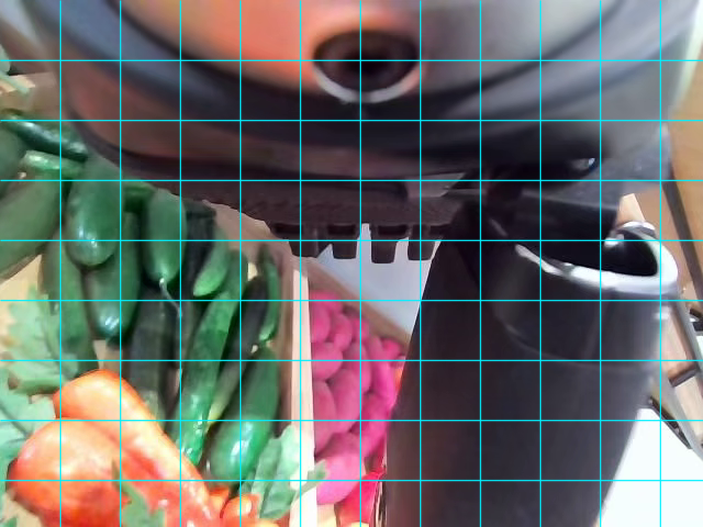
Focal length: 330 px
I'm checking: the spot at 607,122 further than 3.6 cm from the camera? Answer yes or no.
Yes.
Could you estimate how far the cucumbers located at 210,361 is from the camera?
About 31.9 cm.
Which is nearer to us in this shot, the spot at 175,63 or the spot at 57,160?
The spot at 175,63.
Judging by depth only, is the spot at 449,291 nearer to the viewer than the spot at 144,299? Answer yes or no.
Yes.
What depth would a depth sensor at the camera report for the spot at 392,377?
About 54.6 cm.
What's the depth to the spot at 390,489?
About 8.0 cm.
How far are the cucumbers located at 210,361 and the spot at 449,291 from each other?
About 31.6 cm.
